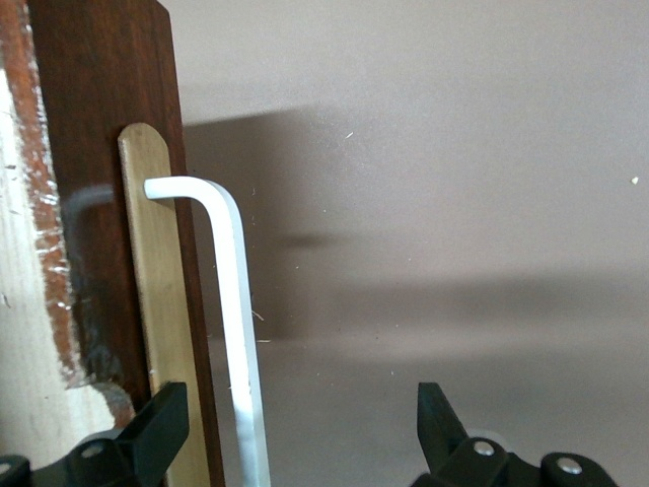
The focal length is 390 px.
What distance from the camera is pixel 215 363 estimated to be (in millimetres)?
316

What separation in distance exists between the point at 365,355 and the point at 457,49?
0.223 meters

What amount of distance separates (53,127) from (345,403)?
0.259 m

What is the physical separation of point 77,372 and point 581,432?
0.311 meters

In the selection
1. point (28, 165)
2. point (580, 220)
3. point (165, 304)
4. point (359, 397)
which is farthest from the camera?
point (359, 397)

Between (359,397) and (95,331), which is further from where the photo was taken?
(359,397)

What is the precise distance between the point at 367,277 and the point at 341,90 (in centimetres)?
13.4

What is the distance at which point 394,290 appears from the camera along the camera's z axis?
0.285 m

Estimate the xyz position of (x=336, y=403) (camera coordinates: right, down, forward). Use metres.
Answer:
(0.007, 0.120, 0.303)

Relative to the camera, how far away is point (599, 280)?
0.851 ft

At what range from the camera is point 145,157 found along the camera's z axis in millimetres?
152

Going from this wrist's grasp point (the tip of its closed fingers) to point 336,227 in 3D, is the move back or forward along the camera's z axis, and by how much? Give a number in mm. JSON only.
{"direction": "forward", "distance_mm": 123}

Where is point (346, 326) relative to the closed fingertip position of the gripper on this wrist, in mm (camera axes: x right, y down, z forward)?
(24, -4, 130)

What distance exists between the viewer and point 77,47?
13.1 centimetres

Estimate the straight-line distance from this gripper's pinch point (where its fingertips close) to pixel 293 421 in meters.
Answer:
0.165

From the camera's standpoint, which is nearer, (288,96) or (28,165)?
(28,165)

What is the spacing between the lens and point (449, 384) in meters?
0.286

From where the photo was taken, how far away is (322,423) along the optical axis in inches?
12.07

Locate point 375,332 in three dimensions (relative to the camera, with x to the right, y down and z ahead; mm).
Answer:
(36, 62, 291)

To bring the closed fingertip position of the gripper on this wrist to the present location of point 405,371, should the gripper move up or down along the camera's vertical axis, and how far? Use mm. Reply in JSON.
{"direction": "down", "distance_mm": 30}

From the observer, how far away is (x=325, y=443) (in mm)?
308

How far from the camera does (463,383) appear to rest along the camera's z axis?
11.17 inches

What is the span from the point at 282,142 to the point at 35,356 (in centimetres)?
19.5

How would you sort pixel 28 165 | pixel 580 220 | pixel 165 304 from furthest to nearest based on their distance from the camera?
pixel 580 220
pixel 165 304
pixel 28 165

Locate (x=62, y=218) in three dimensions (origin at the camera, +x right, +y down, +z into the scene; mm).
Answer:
(-82, -9, 120)

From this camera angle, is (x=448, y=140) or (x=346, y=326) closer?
(x=448, y=140)
